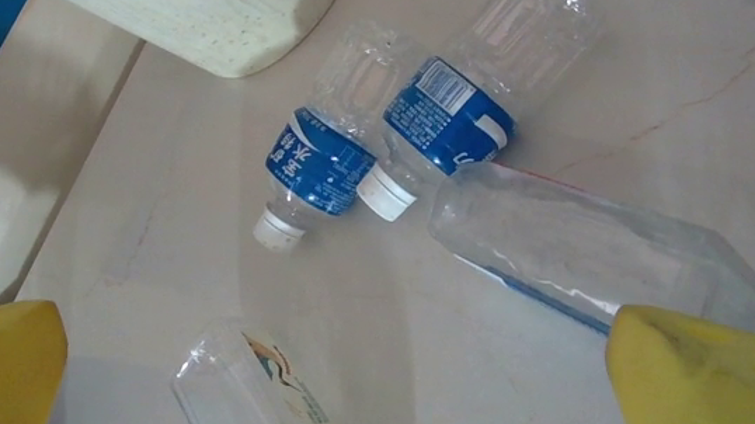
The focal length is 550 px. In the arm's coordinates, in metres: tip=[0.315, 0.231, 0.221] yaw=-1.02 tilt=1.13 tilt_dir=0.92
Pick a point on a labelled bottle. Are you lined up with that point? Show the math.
Labelled bottle: pixel (320, 157)
Going straight down, the gripper lands at: (630, 409)
Error right in the image ~ -0.129 m
Error up in the image ~ 0.140 m
Image right, in the arm's axes = (cos(yaw), sin(yaw)) = (cos(-1.02), sin(-1.02)) = (0.523, -0.852)
Image up, in the arm's axes = (-sin(yaw), cos(yaw)) = (0.852, 0.523)
Move = error right * image right + error up * image up = -0.129 * (0.523, -0.852) + 0.140 * (0.852, 0.523) = (0.052, 0.183) m
New position = tip + move = (0.315, 0.231) + (0.052, 0.183) = (0.367, 0.414) m
Distance to move = sqrt(0.052**2 + 0.183**2) = 0.190 m
Lined up (within 0.02 m)? 0.190 >= 0.02, so no
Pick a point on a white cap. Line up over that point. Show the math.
White cap: pixel (379, 190)
Going straight down, the gripper lands at: (630, 409)
Error right in the image ~ -0.094 m
Error up in the image ~ 0.113 m
Image right, in the arm's axes = (cos(yaw), sin(yaw)) = (cos(-1.02), sin(-1.02)) = (0.523, -0.852)
Image up, in the arm's axes = (-sin(yaw), cos(yaw)) = (0.852, 0.523)
Move = error right * image right + error up * image up = -0.094 * (0.523, -0.852) + 0.113 * (0.852, 0.523) = (0.047, 0.139) m
New position = tip + move = (0.315, 0.231) + (0.047, 0.139) = (0.362, 0.370) m
Distance to move = sqrt(0.047**2 + 0.139**2) = 0.147 m
Lined up already (within 0.02 m)? 0.147 >= 0.02, so no
